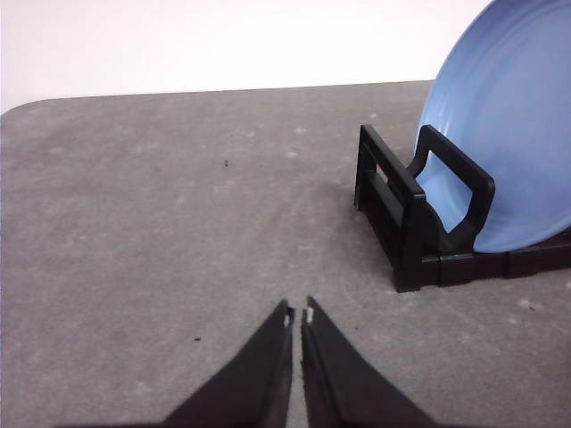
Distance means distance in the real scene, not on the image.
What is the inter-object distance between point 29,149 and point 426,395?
1.714 ft

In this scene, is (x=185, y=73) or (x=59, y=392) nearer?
(x=59, y=392)

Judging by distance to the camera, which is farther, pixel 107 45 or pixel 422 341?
pixel 107 45

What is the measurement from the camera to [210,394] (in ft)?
0.245

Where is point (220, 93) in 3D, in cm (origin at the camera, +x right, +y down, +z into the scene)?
(-12.8, -20.2, 68.1)

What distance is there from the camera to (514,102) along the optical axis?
1.020 ft

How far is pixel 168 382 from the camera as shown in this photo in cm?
22.9

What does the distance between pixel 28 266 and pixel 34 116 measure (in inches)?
15.35

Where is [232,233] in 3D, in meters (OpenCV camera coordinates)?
(-0.056, 0.017, 0.348)

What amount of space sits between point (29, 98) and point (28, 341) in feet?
1.865

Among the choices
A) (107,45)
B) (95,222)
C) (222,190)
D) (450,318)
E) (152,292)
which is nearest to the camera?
(450,318)

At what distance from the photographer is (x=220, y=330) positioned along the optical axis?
260 millimetres

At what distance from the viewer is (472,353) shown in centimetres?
24.2

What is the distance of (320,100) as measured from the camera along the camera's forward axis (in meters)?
0.642

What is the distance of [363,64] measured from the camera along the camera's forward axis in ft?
2.283

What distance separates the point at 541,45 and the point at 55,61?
2.215 feet

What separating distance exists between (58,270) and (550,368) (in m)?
0.338

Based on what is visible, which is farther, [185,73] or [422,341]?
[185,73]

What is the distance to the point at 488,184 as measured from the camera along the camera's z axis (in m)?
0.256

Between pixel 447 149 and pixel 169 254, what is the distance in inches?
9.06

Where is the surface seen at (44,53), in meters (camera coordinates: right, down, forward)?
(-0.398, -0.253, 0.640)

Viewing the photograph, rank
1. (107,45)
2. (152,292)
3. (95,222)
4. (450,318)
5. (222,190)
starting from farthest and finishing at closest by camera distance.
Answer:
1. (107,45)
2. (222,190)
3. (95,222)
4. (152,292)
5. (450,318)

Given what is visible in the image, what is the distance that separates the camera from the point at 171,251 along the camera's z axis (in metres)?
0.329
